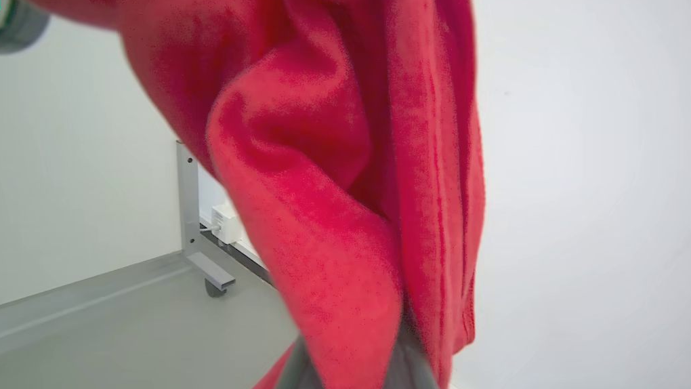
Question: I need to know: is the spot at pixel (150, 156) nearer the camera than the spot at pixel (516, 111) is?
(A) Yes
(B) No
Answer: (B) No

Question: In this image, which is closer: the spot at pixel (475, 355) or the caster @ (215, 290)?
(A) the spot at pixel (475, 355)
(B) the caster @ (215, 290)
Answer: (A) the spot at pixel (475, 355)

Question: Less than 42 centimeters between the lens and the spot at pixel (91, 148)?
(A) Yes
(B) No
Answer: (B) No

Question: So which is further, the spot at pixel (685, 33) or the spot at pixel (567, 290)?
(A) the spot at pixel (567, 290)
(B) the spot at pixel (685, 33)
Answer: (A) the spot at pixel (567, 290)

